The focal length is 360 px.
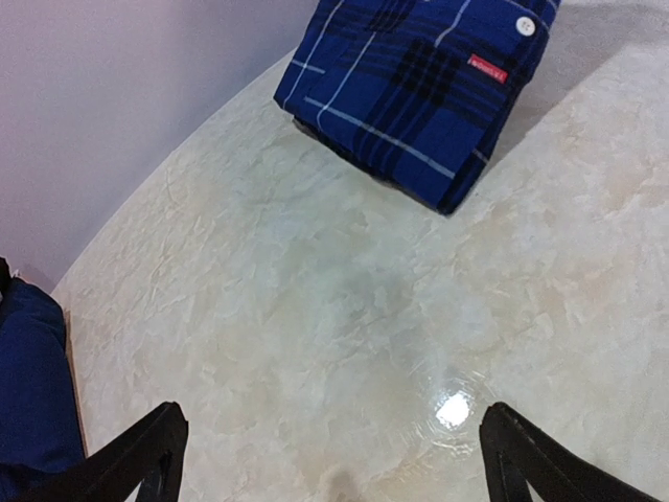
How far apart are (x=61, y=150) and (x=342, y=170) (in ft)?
1.382

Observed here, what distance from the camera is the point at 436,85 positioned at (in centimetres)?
20.0

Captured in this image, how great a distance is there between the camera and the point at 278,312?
22.5cm

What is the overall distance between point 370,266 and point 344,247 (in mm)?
25

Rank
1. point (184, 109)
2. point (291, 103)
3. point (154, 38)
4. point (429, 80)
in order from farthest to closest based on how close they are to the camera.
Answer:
point (184, 109), point (154, 38), point (291, 103), point (429, 80)

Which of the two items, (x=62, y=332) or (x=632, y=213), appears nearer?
(x=632, y=213)

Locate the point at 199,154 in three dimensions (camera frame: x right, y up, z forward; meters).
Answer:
(-0.168, 0.115, 0.421)

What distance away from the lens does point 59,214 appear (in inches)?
17.12

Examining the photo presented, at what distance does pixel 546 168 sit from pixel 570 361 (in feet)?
0.392

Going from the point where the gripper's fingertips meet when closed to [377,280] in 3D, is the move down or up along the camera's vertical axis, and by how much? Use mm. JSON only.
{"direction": "up", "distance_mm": 32}

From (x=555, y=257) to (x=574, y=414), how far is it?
8.1 centimetres

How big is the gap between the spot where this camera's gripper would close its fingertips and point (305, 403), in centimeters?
9.7

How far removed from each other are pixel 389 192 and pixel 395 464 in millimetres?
168

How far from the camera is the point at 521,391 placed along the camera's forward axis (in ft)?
0.449

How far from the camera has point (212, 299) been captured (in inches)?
10.28

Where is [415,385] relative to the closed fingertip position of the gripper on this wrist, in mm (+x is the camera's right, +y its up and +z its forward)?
(41, -16, 70)

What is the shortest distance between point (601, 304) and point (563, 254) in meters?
0.034

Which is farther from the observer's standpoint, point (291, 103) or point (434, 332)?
point (291, 103)

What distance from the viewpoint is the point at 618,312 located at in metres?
0.131

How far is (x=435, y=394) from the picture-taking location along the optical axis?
0.510ft

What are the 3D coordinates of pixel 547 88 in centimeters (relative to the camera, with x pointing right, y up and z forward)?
(16.8, 12.2, 22.5)

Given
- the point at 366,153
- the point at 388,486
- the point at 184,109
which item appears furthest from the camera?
the point at 184,109

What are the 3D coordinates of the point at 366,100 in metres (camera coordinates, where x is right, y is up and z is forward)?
(0.023, 0.099, 0.230)

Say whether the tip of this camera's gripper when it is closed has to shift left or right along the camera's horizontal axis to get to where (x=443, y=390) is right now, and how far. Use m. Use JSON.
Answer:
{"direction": "right", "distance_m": 0.053}

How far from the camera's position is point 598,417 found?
11.3 centimetres

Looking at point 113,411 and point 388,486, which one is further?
point 113,411

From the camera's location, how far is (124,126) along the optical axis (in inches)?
17.13
